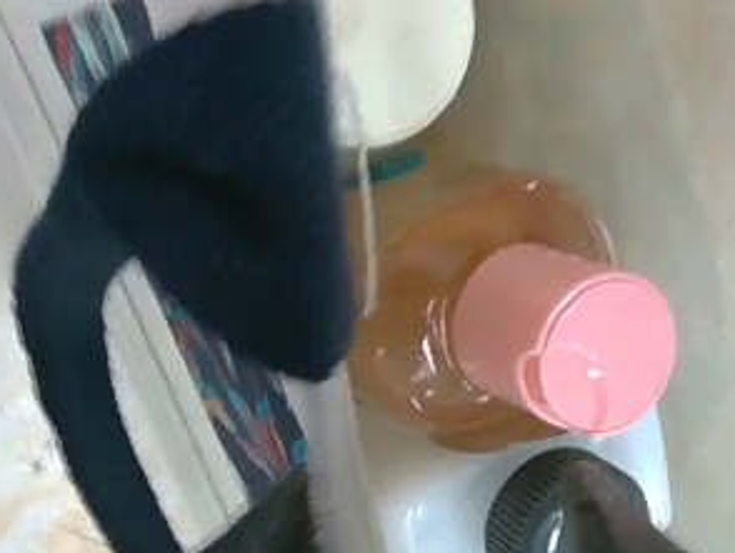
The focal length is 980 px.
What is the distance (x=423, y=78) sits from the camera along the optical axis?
0.615ft

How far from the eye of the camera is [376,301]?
18.5 cm

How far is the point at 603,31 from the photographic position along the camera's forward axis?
0.746ft

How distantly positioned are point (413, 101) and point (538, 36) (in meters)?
0.07

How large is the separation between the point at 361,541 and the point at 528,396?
0.05m

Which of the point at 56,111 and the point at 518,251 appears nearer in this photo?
the point at 518,251

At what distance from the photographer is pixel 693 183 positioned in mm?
228

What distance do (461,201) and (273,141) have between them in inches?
3.81

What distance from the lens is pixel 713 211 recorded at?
8.94 inches

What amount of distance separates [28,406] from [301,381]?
0.25 metres

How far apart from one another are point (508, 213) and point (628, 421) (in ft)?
0.16

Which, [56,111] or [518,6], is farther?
[56,111]

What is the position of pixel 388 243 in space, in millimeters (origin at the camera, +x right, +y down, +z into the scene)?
(4, -6, 186)

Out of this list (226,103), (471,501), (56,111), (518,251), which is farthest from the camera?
(56,111)

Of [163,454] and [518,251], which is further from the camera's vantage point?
[163,454]

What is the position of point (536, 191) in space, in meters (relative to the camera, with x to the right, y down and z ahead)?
(0.033, -0.017, 0.193)

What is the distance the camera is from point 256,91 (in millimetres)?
94

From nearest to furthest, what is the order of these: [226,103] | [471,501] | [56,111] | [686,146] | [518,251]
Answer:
[226,103], [518,251], [471,501], [686,146], [56,111]

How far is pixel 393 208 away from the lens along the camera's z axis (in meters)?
0.19

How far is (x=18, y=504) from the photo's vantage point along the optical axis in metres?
0.33

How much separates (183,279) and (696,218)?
16.1cm

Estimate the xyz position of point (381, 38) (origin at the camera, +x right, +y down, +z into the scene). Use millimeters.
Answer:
(3, -43, 183)

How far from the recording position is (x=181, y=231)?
0.338 feet
